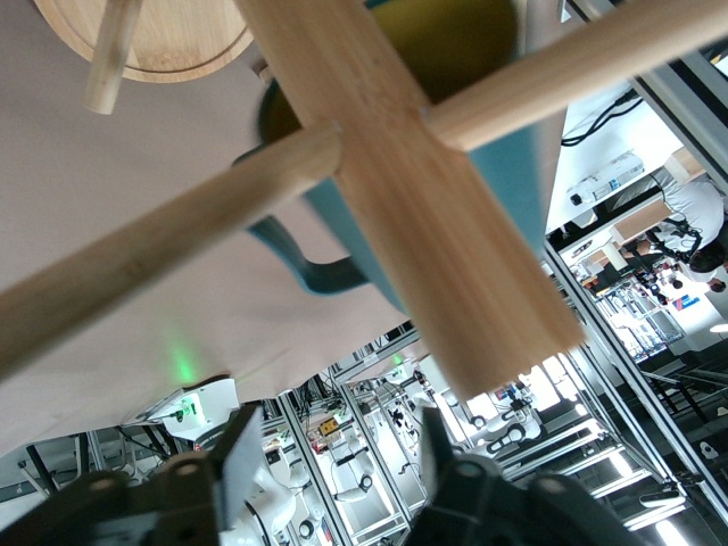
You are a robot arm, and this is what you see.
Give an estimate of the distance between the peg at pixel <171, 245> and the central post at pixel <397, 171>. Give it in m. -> About 0.038 metres
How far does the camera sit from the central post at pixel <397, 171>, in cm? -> About 7.3 centimetres
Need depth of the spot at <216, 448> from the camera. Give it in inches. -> About 5.0 inches
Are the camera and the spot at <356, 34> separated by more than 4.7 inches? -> No
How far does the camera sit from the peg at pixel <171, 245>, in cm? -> About 7.0 centimetres
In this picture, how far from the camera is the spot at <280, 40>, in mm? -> About 84 millimetres
